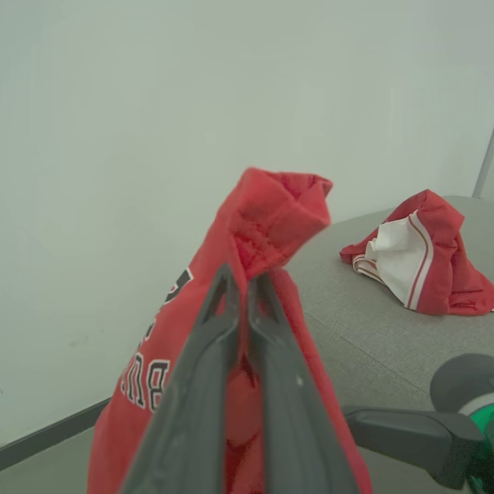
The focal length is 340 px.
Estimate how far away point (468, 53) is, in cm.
104.4
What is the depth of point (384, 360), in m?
0.436
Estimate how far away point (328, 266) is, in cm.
60.5
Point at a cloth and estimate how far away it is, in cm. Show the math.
Position in the image: (412, 256)
Endpoints: (387, 218), (461, 314)
Apparent size = sqrt((461 - 387)^2 + (314 - 218)^2) = 121 px
Real size: about 17.7 cm
Distance from the camera = focal length * real size / apparent size = 340 * 17.7 / 121 = 49.7 cm
